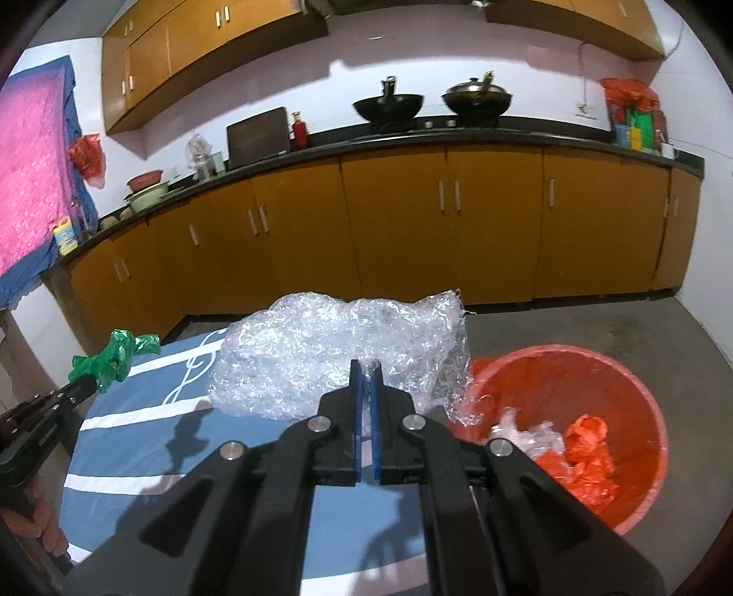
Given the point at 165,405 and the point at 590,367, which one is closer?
the point at 590,367

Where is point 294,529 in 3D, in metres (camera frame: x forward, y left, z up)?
(0.042, 0.014, -0.047)

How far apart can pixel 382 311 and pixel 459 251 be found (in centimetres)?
97.8

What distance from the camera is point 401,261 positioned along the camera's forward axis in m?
1.10

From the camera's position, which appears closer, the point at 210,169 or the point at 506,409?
the point at 506,409

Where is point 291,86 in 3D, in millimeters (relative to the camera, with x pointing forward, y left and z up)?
(1222, 417, 1204)

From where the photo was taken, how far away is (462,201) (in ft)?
3.05

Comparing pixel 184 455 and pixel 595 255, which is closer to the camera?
pixel 184 455

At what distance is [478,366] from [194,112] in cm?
212.8

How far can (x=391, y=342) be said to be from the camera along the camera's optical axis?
137 millimetres

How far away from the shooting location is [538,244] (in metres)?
0.95

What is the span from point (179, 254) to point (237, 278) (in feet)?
1.28

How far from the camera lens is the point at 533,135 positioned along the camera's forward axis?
0.73 metres

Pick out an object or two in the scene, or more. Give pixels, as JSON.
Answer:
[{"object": "red bin", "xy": [609, 399]}]

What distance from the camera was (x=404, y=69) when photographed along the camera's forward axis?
43.41 inches

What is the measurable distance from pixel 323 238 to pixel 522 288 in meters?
0.86

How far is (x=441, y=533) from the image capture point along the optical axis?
0.04m

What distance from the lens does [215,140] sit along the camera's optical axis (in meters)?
1.43
